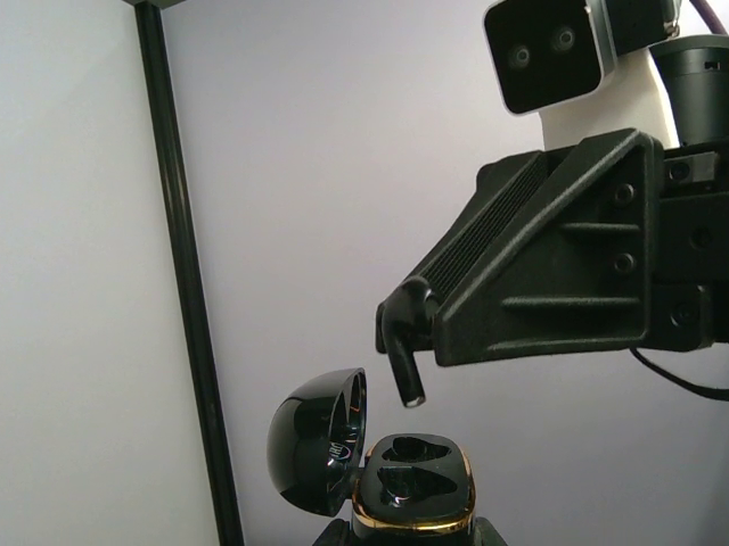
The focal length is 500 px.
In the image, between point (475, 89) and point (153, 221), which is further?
point (153, 221)

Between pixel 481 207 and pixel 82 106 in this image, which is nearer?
pixel 481 207

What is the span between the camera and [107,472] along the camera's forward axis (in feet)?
2.35

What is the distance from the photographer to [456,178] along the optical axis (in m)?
0.69

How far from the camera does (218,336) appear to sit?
88.2 centimetres

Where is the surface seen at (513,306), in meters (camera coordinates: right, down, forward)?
(0.039, 0.009, 0.126)

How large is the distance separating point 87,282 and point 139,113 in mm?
305

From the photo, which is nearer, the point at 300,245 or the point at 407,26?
the point at 407,26

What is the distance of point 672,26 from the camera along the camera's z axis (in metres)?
0.16

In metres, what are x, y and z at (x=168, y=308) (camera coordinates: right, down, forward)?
(-0.323, 0.060, 0.853)

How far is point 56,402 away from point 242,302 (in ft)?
0.96

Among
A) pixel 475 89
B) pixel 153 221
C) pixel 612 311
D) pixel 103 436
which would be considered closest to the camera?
pixel 612 311

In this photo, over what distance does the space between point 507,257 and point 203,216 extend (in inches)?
32.29

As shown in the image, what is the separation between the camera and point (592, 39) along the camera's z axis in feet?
0.53

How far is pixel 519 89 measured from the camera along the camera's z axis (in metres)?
0.18

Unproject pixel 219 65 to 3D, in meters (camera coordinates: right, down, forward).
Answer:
(-0.238, -0.344, 0.845)

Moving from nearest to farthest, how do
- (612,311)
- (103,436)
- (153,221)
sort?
(612,311) < (103,436) < (153,221)

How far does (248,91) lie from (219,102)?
6.1 cm

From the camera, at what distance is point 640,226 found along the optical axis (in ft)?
0.46

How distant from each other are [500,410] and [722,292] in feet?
1.89

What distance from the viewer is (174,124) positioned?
885mm

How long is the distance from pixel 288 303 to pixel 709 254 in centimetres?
71.6

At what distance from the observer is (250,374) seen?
2.812ft
